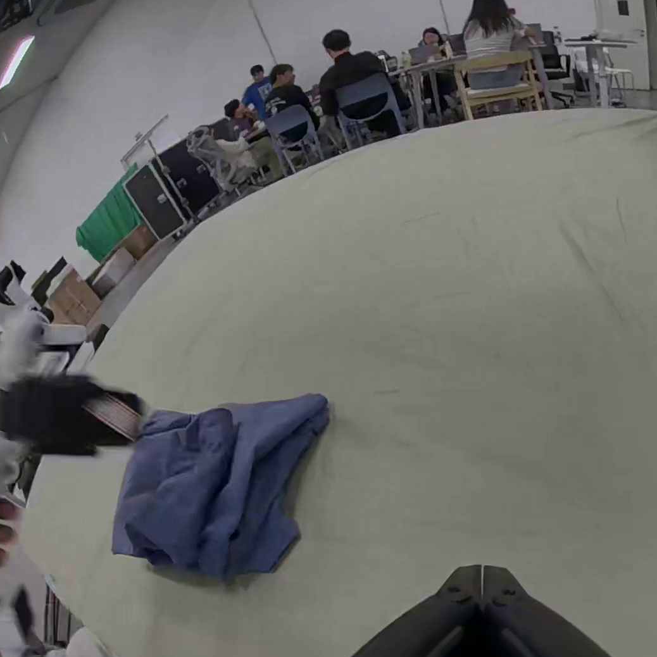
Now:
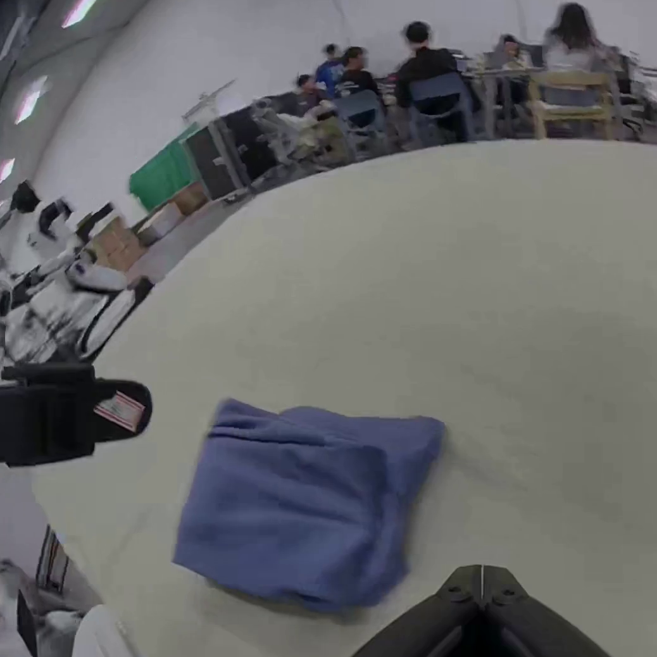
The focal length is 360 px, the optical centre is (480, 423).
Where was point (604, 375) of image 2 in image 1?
[492, 321]
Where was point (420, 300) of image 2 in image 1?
[327, 290]
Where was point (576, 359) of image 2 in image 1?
[465, 312]
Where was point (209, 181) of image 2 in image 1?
[155, 221]
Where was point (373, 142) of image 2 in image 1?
[307, 155]
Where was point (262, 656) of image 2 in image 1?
[203, 636]
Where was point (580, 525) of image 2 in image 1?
[465, 467]
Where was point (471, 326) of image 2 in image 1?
[369, 304]
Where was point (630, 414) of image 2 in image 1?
[518, 353]
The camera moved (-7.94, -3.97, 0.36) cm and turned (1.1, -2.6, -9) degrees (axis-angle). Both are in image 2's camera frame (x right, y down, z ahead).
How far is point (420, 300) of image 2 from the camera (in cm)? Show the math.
Match in image 1: (327, 290)
Lens distortion: too large to triangulate
Depth ≈ 44.9 cm
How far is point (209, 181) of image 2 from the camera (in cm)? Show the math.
Match in image 1: (155, 221)
Lens distortion: too large to triangulate
Depth ≈ 334.6 cm
